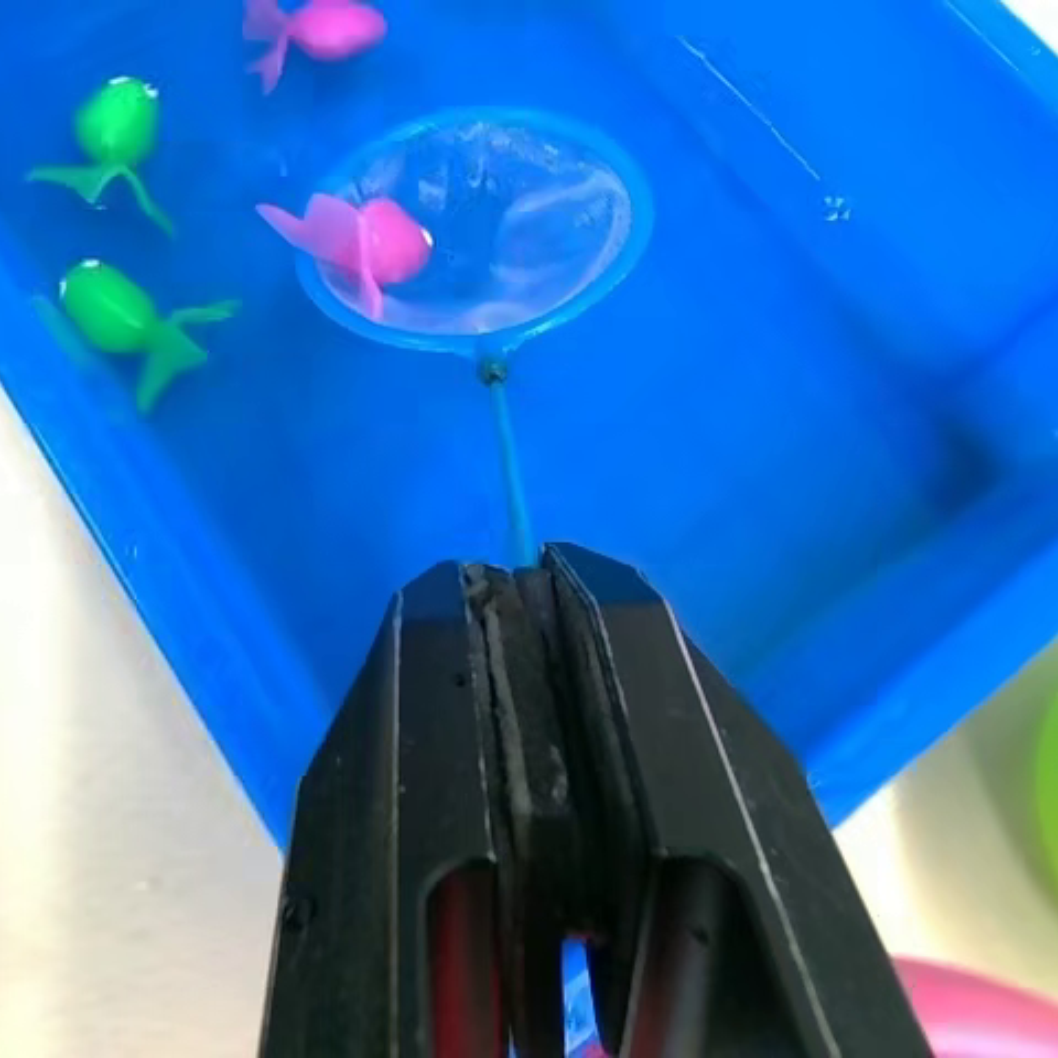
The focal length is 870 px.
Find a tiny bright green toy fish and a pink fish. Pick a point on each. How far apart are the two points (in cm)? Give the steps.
Tiny bright green toy fish: at (117, 122), depth ~ 20.3 cm
Pink fish: at (378, 243), depth ~ 18.1 cm
Difference in the image plane ~ 7.4 cm
Depth difference = 20.3 - 18.1 = 2.2 cm
Distance = sqrt(difference in the image plane**2 + depth difference**2) = sqrt(7.4**2 + 2.2**2) = 7.7 cm
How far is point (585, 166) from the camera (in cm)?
18.4
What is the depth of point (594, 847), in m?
0.062
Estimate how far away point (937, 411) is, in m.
0.205
